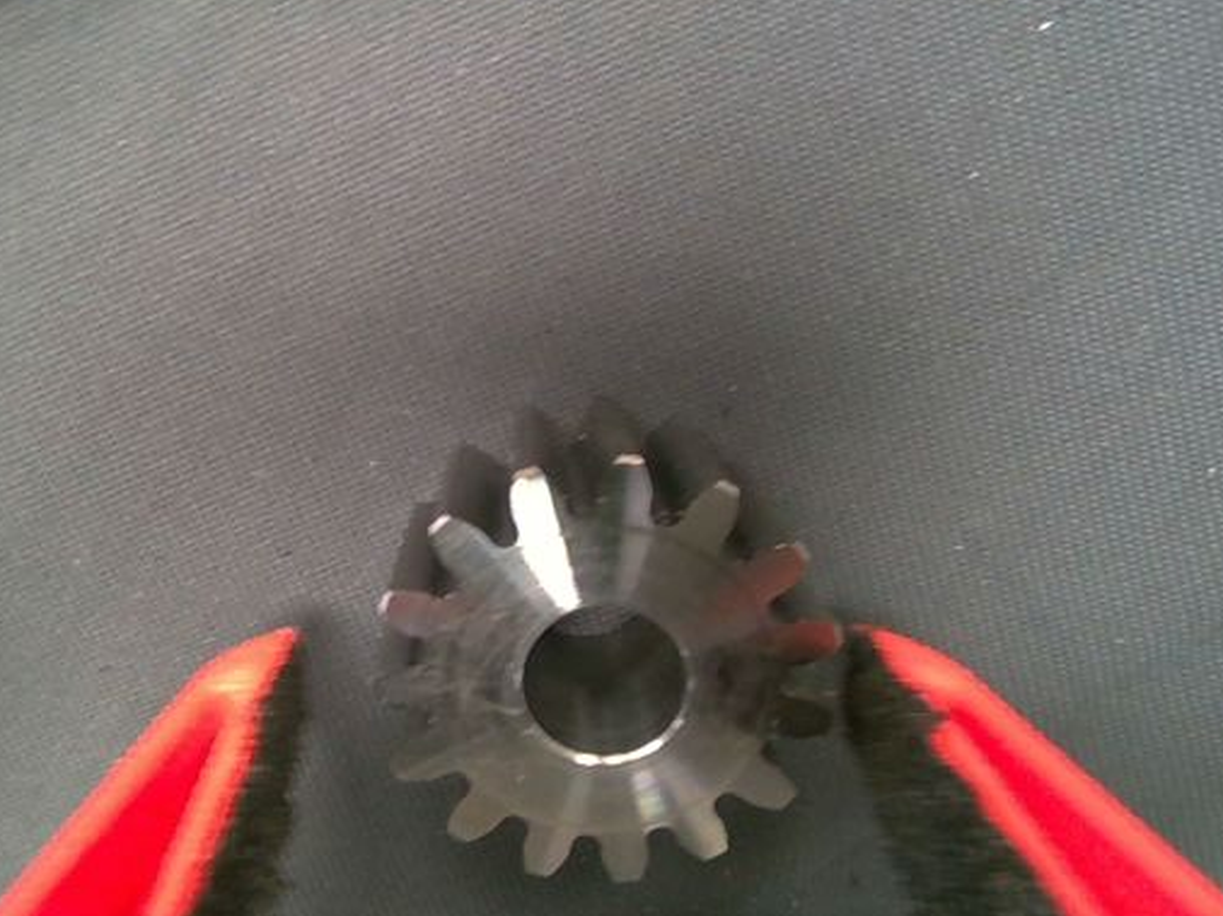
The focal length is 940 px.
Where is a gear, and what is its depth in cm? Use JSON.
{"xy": [595, 670], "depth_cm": 9.0}
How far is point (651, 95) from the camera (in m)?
0.093
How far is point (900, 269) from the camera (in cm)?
9.7
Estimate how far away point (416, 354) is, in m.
0.099
